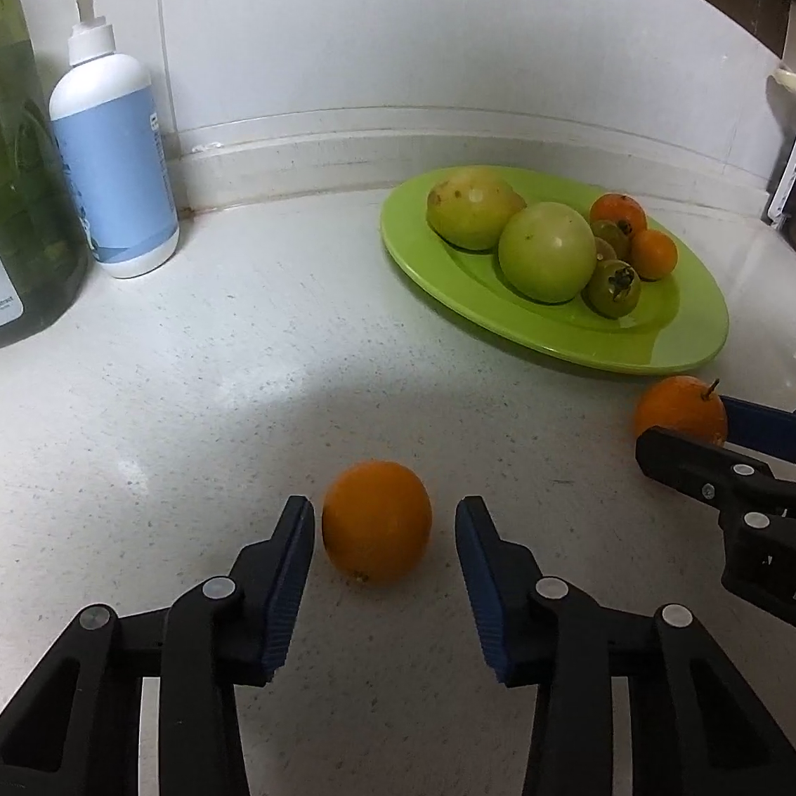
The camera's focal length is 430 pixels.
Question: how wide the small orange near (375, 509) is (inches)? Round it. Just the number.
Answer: 1

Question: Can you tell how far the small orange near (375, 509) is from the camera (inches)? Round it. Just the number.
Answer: 4

